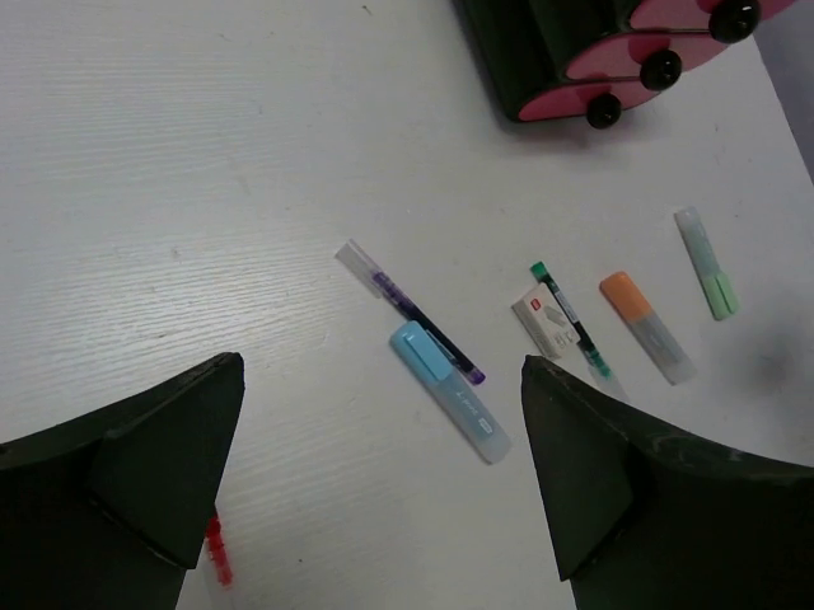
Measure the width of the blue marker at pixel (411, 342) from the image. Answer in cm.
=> around 2.1 cm
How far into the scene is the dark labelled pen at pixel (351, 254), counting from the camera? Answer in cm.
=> around 35.4 cm
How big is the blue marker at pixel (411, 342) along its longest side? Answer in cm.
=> around 12.2 cm
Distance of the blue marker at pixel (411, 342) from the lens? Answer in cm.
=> around 34.2 cm
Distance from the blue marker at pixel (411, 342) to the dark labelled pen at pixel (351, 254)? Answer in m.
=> around 0.075 m
